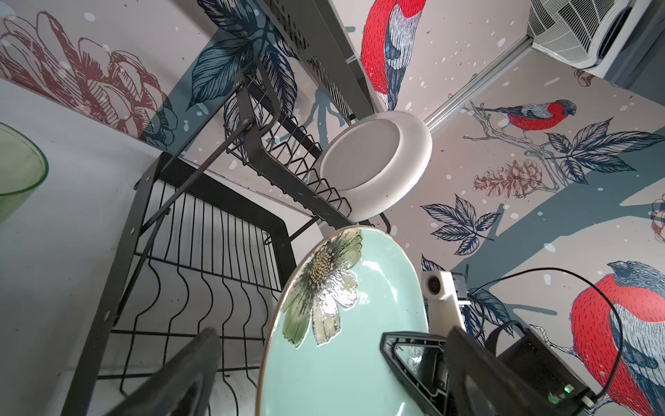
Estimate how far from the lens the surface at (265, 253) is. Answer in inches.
Close to 20.3 inches.

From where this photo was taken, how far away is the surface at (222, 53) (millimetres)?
Approximately 450 millimetres.

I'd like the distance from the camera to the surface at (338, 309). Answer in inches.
It's about 7.5 inches away.

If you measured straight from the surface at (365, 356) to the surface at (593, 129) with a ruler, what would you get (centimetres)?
They're about 84.9 centimetres apart.

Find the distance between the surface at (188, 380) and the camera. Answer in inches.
Somewhere near 3.0 inches.

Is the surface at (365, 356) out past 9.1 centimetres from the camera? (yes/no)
Yes.

